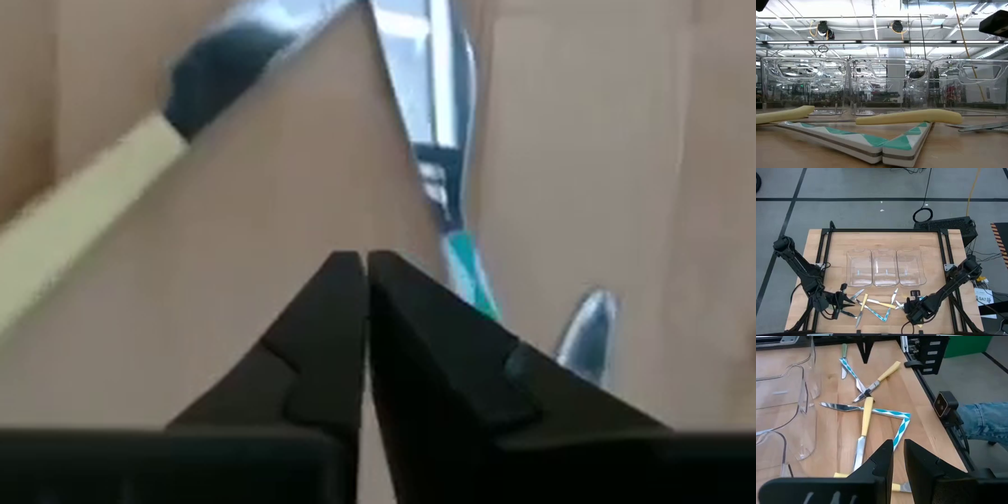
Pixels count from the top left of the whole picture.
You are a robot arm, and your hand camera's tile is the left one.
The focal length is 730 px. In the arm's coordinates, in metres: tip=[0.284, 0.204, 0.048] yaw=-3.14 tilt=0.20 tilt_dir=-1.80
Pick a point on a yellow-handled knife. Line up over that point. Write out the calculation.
Yellow-handled knife: pixel (54, 252)
Going straight down, the gripper lands at: (329, 196)
Error right in the picture ≈ -0.060 m
Error up in the picture ≈ -0.011 m
Picture right, in the arm's axes = (cos(yaw), sin(yaw)) = (cos(-3.14), sin(-3.14)) = (-1.000, -0.002)
Picture up, in the arm's axes = (-sin(yaw), cos(yaw)) = (0.002, -1.000)
Move = error right * picture right + error up * picture up = -0.060 * (-1.000, -0.002) + (-0.011) * (0.002, -1.000) = (0.060, 0.011) m
Target = tip + move = (0.284, 0.204) + (0.060, 0.011) = (0.344, 0.215) m
Length of the move = sqrt(0.060^2 + 0.011^2) = 0.061 m
Lined up before moving (within 0.02 m)? 0.061 >= 0.02, so no
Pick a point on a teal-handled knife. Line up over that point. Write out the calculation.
Teal-handled knife: pixel (404, 84)
Going straight down, the gripper lands at: (329, 196)
Error right in the picture ≈ 0.016 m
Error up in the picture ≈ 0.025 m
Picture right, in the arm's axes = (cos(yaw), sin(yaw)) = (cos(-3.14), sin(-3.14)) = (-1.000, -0.002)
Picture up, in the arm's axes = (-sin(yaw), cos(yaw)) = (0.002, -1.000)
Move = error right * picture right + error up * picture up = 0.016 * (-1.000, -0.002) + 0.025 * (0.002, -1.000) = (-0.016, -0.025) m
Target = tip + move = (0.284, 0.204) + (-0.016, -0.025) = (0.268, 0.179) m
Length of the move = sqrt((-0.016)^2 + (-0.025)^2) = 0.030 m
Lined up before moving (within 0.02 m)? 0.030 >= 0.02, so no
